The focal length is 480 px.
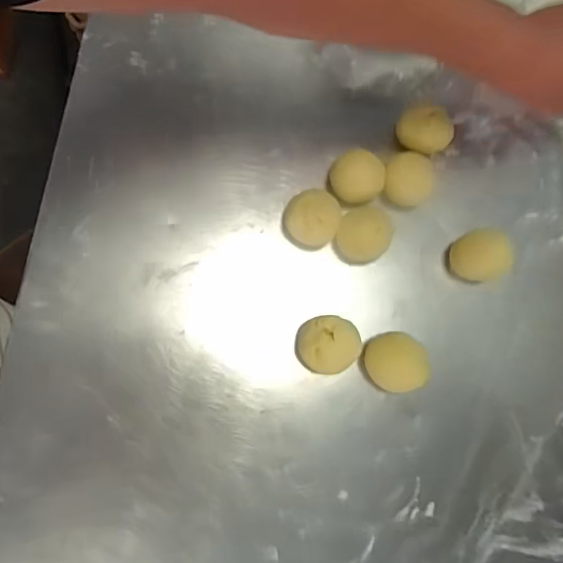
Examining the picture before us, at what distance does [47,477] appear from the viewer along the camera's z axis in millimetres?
383

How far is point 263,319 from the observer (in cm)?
42.4

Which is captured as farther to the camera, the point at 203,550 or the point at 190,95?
the point at 190,95

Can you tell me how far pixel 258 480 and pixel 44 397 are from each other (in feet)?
0.603

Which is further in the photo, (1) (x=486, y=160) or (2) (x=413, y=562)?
(1) (x=486, y=160)

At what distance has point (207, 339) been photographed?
16.34 inches

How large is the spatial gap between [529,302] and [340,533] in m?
0.244

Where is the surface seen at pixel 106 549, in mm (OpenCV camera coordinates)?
(-139, 209, 390)

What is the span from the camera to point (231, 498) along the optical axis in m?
0.398

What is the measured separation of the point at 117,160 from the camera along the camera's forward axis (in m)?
0.424

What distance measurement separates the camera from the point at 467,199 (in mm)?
449

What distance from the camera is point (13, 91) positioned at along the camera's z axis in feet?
4.332

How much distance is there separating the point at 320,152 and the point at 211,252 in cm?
13.8

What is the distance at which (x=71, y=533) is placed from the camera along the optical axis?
385mm

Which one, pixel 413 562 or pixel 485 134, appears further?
pixel 485 134

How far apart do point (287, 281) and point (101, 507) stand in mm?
236

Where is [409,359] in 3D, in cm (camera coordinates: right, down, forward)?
(10.0, 5.9, 40.7)

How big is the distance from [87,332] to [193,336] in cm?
8.9

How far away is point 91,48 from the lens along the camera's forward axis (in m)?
0.433

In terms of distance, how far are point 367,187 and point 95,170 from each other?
24.4 cm

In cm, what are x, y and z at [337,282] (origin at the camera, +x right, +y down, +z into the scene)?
(4.7, -0.1, 43.4)
